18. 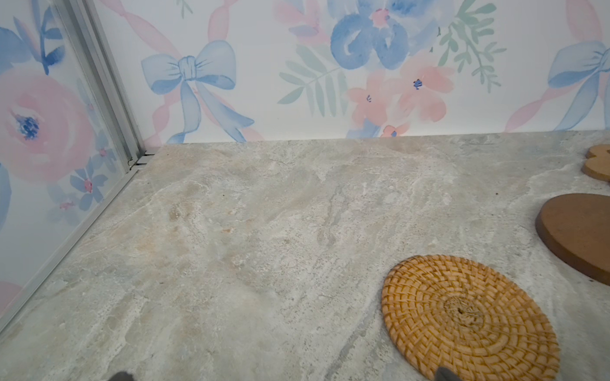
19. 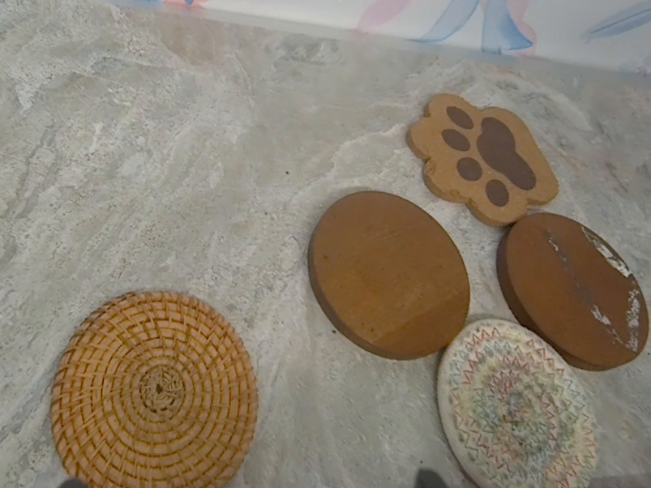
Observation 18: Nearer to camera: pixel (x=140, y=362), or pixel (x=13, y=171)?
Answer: Pixel (x=140, y=362).
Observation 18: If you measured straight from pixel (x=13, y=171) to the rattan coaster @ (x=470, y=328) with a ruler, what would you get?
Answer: Around 44.8cm.
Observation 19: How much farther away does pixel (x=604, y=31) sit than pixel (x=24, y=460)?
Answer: Around 33.5cm.
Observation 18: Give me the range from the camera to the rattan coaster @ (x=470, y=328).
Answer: Around 19.9cm.
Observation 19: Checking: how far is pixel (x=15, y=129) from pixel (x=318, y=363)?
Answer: Around 23.5cm.
